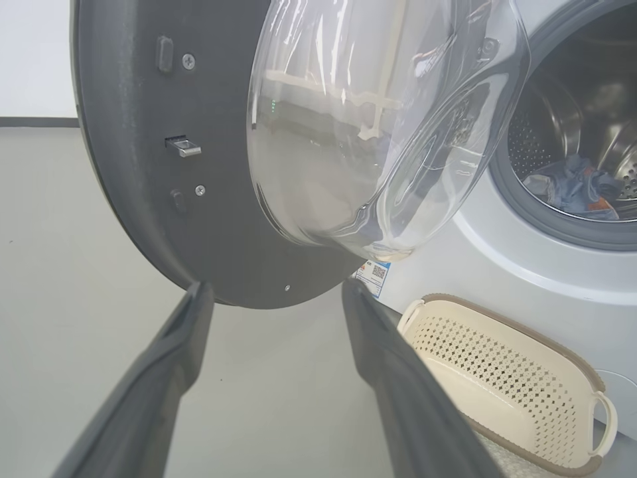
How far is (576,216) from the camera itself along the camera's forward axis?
49.4cm

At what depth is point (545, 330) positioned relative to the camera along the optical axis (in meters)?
0.573

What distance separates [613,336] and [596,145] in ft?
0.930

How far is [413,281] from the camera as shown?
741 mm

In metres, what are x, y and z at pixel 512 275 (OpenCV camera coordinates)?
(0.329, 0.063, 0.583)

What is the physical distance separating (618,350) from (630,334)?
0.100ft

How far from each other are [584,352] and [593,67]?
417mm

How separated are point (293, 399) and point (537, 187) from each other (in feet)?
1.630

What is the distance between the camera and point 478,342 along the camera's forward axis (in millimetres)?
589

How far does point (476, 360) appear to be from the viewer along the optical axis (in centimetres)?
59.5

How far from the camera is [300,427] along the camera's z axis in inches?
19.43

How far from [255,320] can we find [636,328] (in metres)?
0.601

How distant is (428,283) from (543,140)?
0.340m

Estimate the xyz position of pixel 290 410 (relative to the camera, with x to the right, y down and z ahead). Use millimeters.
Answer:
(-43, 269, 513)

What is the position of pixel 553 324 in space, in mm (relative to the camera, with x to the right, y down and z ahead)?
(382, 140, 559)

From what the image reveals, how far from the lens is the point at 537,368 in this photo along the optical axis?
588 mm

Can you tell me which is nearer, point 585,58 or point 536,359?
point 585,58

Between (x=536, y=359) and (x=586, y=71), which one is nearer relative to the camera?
(x=586, y=71)

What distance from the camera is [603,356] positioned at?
52.2 cm

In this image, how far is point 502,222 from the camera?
0.553m
